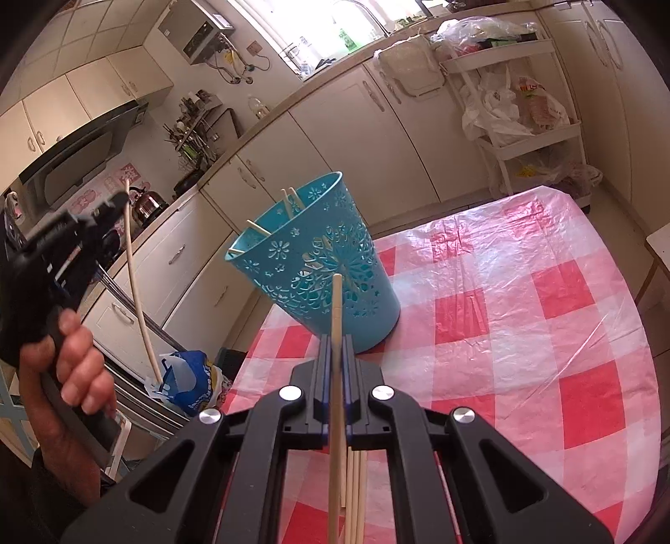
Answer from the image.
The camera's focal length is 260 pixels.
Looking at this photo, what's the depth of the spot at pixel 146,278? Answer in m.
The spot at pixel 146,278 appears at a camera distance of 0.992 m.
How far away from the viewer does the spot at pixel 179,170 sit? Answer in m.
From where the picture was taken, the spot at pixel 179,170 is about 1.689 m away.
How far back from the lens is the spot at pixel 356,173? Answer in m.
The depth of the spot at pixel 356,173 is 1.061 m.
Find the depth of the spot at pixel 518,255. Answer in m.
The picture puts the spot at pixel 518,255 at a depth of 0.230 m.
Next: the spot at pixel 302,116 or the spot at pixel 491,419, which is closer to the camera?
Depth-wise, of the spot at pixel 302,116 and the spot at pixel 491,419, the nearer is the spot at pixel 491,419.
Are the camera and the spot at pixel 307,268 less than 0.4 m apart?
Yes
